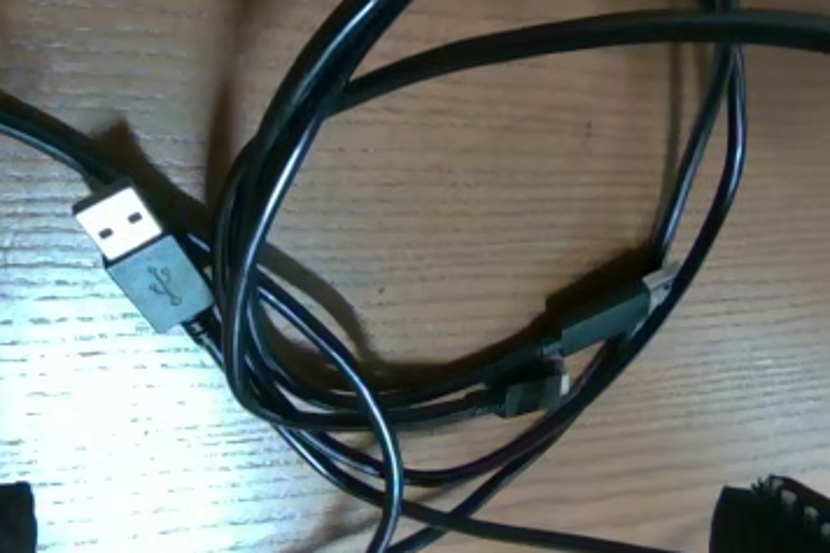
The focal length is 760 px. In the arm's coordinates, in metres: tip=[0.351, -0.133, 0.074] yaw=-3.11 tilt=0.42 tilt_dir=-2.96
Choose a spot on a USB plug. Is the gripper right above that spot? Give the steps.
USB plug: at (148, 264)
Spot straight below the gripper: (244, 312)
Offset right in the image: about -0.016 m
Offset up in the image: about 0.009 m
Image right, in the arm's axes = (cos(yaw), sin(yaw)) = (cos(-3.11), sin(-3.11)) = (-1.000, -0.032)
Image up, in the arm's axes = (-sin(yaw), cos(yaw)) = (0.032, -1.000)
Move = offset right * image right + offset up * image up = -0.016 * (-1.000, -0.032) + 0.009 * (0.032, -1.000) = (0.016, -0.008) m
New position = tip + move = (0.351, -0.133) + (0.016, -0.008) = (0.367, -0.141) m
Length of the move = sqrt(0.016^2 + (-0.008)^2) = 0.018 m
Lined up (within 0.02 m)? 0.018 < 0.02, so yes
